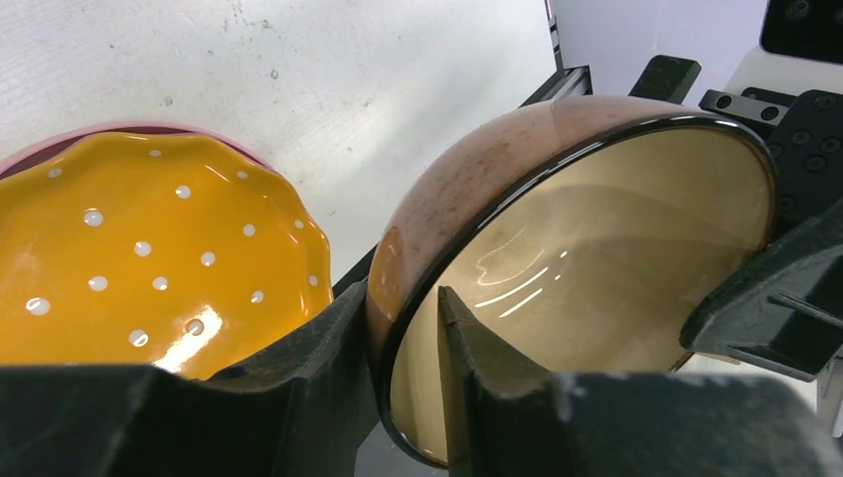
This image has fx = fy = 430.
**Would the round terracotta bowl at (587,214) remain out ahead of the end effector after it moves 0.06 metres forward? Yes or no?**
no

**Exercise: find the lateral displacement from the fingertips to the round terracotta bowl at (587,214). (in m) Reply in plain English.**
Roughly 0.069 metres right for the round terracotta bowl at (587,214).

